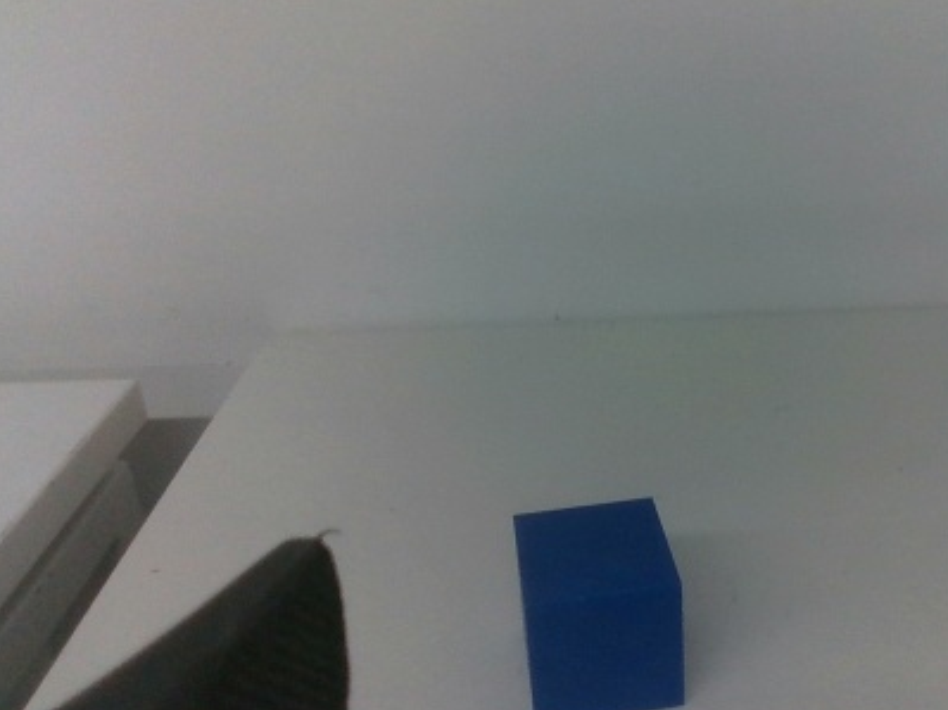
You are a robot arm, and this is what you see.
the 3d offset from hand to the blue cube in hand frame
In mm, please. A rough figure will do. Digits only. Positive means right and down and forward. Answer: (-15, +125, +175)
